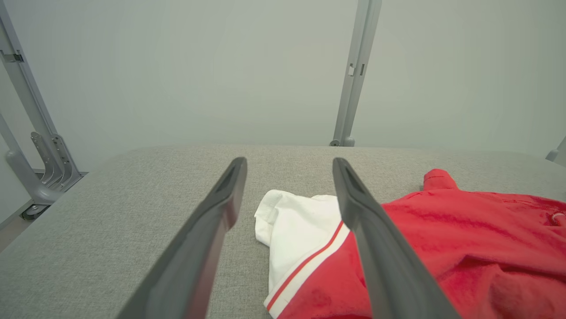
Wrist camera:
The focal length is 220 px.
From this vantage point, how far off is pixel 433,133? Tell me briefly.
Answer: It's 80.5 cm away.
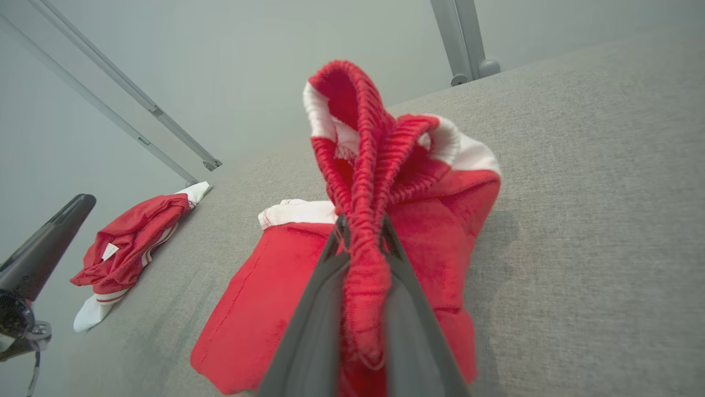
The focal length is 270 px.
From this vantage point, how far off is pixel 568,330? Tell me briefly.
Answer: It's 12.3 cm away.
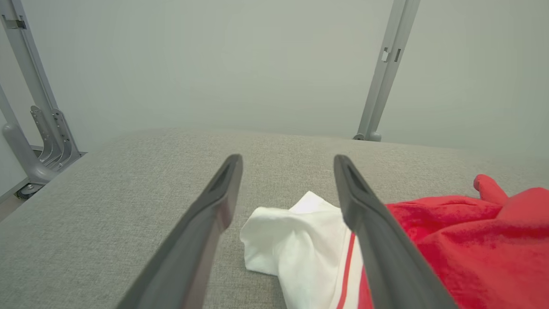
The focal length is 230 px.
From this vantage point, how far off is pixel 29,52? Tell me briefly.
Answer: It's 61.9 cm away.
